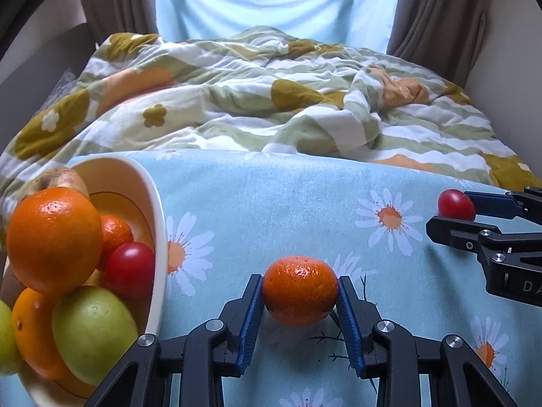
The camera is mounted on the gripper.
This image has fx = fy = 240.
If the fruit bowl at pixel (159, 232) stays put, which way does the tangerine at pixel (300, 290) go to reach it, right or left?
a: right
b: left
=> b
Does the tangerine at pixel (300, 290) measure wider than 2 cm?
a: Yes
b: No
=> a
